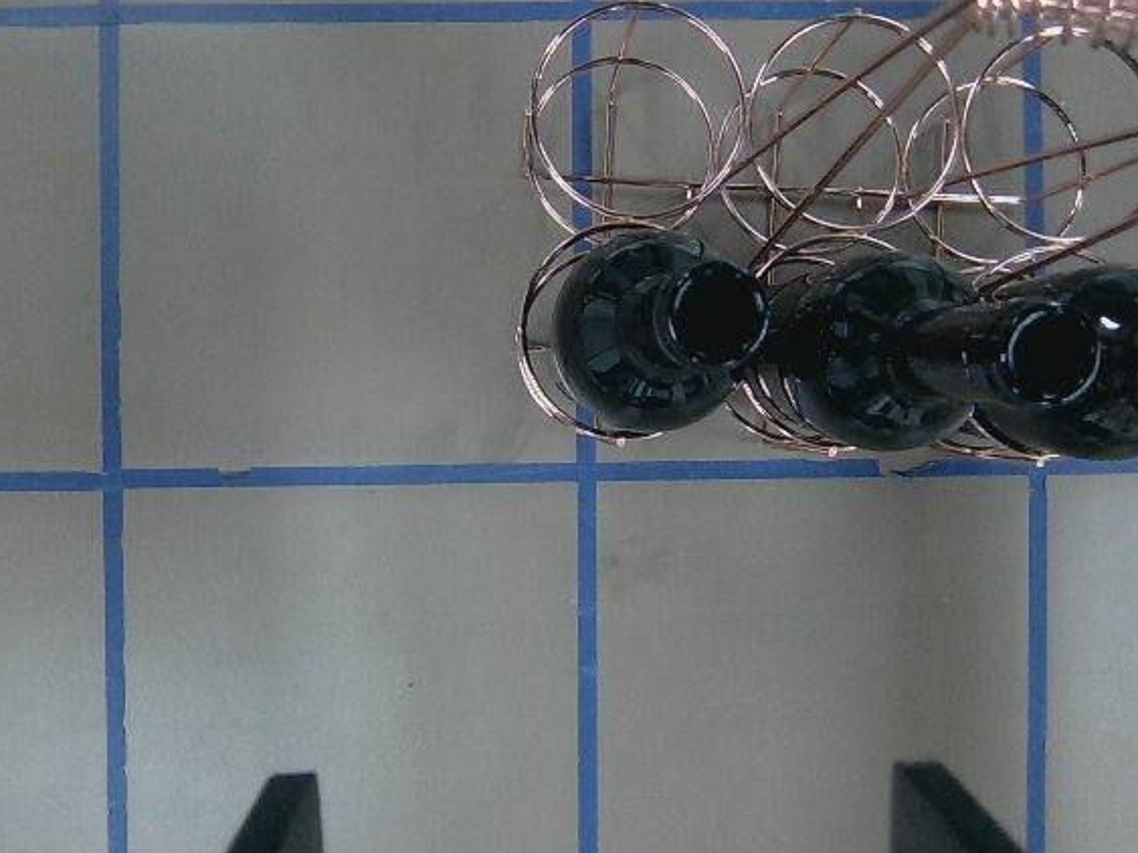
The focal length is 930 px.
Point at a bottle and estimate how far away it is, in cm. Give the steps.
Location: (886, 346)
Edge pixels: (899, 253), (955, 428)
Apparent size = sqrt((955 - 899)^2 + (428 - 253)^2) = 184 px
Actual size: about 6.4 cm
Depth = focal length * actual size / apparent size = 930 * 6.4 / 184 = 32.3 cm
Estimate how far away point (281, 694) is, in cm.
48.5
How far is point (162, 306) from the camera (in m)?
0.481
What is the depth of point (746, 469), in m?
0.488
